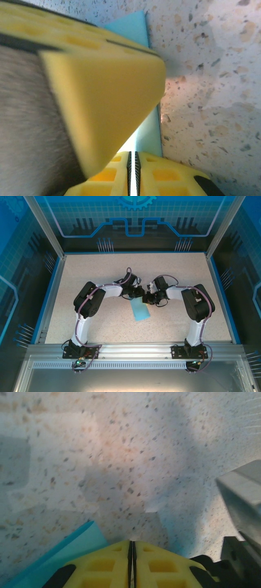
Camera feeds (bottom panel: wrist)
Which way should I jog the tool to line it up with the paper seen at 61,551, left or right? left
